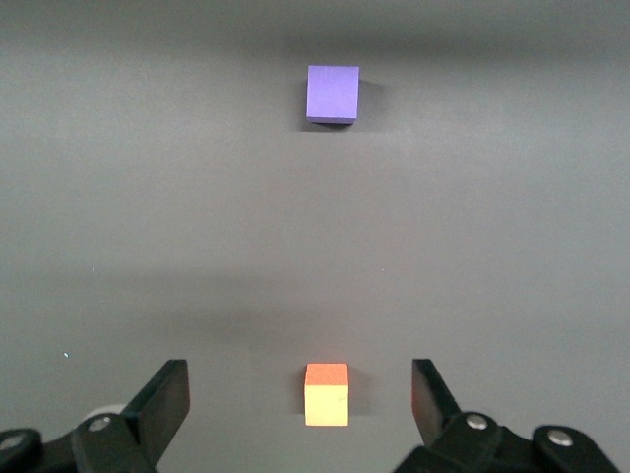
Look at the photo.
Question: What's the as-the-crow-flies distance from the spot at pixel x=258, y=426 to the spot at pixel x=348, y=352, in cm? Roughly is fine. Return JSON.
Answer: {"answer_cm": 19}

Question: Less than 30 centimeters from the camera: is that where the spot at pixel x=216, y=453 is? Return JSON.
Answer: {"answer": false}

Question: Can you tell how far the spot at pixel x=215, y=196 is from the camera, in cm? Roughly is fine. Return JSON.
Answer: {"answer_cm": 54}

Question: So how far away from us is the orange block located at x=326, y=393 in this picture, in cm? Roughly is fine. Return JSON.
Answer: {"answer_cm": 52}

Question: How far from the orange block located at x=326, y=393 is the spot at pixel x=40, y=257, in cm? Roughly is fine. Return JSON.
Answer: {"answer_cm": 47}

Question: Taking depth into account, what's the distance between the spot at pixel x=215, y=196 and the spot at pixel x=497, y=47, in cm? Roughly is fine. Return JSON.
Answer: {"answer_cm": 43}

Question: the depth at the spot at pixel x=258, y=426, in cm? Roughly is fine. Return JSON.
Answer: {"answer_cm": 60}

Question: The spot at pixel x=497, y=47 — depth, in cm? Roughly is fine. Return JSON.
Answer: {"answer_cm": 49}

